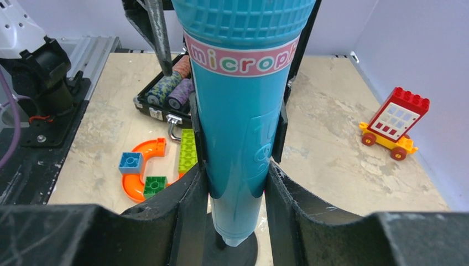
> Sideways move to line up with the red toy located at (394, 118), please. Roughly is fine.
right by 30 cm
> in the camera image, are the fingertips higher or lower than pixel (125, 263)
higher
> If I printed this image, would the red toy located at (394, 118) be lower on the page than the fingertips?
no
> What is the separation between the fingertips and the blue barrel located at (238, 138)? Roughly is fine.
6 cm
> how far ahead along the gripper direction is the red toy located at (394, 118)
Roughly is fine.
26 cm
